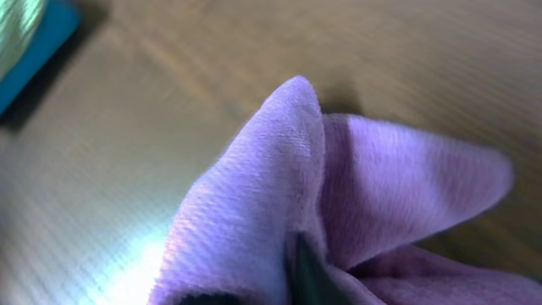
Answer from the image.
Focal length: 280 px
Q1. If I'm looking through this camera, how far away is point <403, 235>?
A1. 15.6 cm

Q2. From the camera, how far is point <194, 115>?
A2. 20.3 cm

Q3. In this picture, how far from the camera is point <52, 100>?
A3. 21.9 cm

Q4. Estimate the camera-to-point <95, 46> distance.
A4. 22.9 cm

